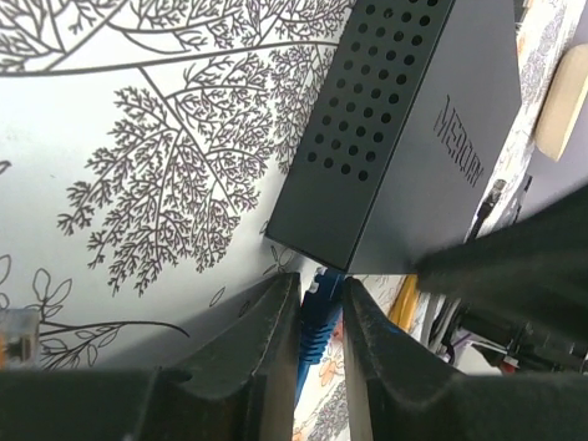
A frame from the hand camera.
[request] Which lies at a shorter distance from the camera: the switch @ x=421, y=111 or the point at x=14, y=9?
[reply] The point at x=14, y=9.
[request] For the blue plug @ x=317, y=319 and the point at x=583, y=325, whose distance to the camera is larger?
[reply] The point at x=583, y=325.
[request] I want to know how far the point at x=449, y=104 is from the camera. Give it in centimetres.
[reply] Approximately 13.9 centimetres.
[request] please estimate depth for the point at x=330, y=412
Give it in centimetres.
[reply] Approximately 25.3 centimetres.
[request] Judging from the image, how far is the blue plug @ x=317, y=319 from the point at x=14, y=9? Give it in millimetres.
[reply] Approximately 108 millimetres.
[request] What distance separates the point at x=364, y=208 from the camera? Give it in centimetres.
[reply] Approximately 11.9 centimetres.
